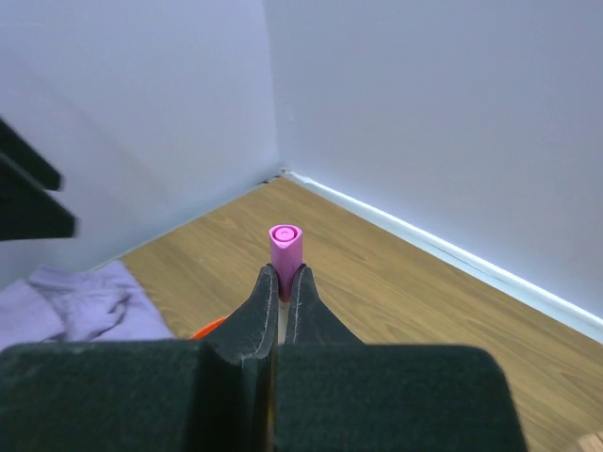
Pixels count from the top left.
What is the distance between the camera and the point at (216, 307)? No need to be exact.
It's 18 inches away.
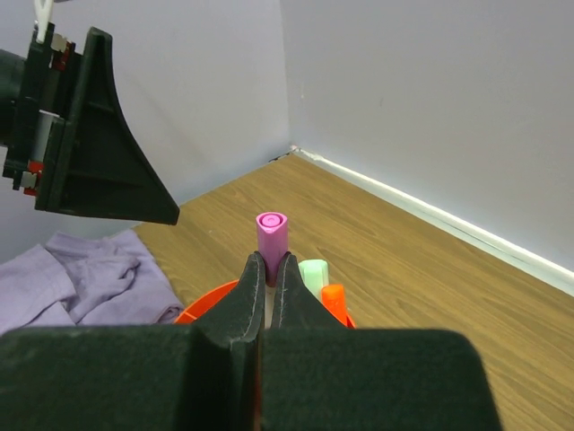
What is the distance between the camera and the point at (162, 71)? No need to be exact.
It's 20 inches away.
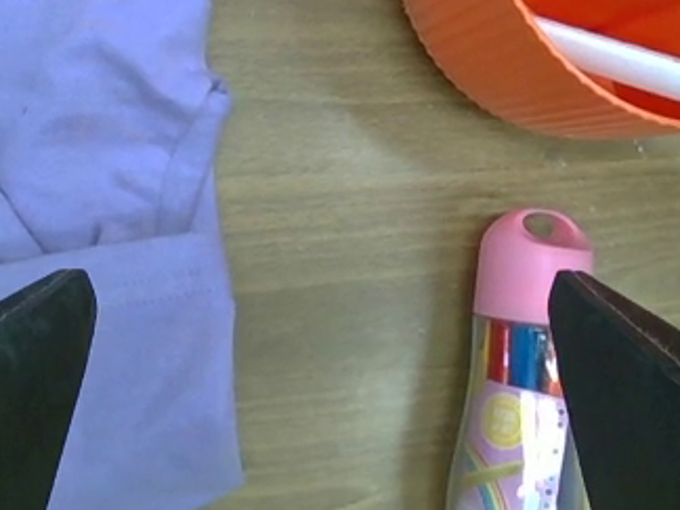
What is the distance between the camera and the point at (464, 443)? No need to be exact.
It's 12 inches away.
